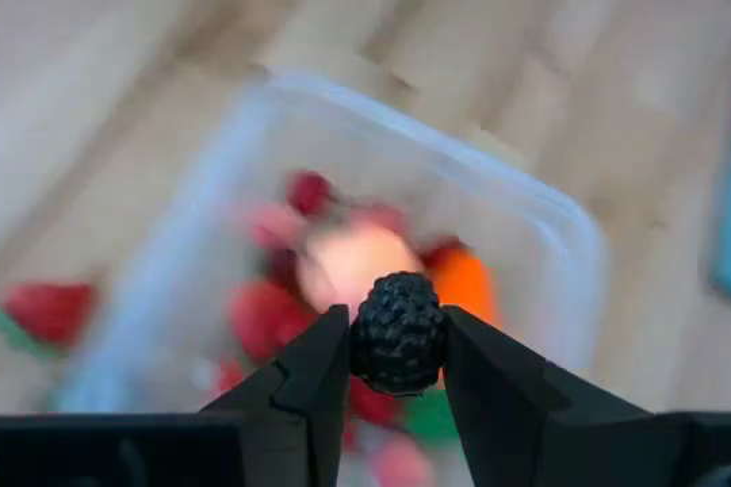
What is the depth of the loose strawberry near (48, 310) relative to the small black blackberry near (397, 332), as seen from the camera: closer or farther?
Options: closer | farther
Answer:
farther
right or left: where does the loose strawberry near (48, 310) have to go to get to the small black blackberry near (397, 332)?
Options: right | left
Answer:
right
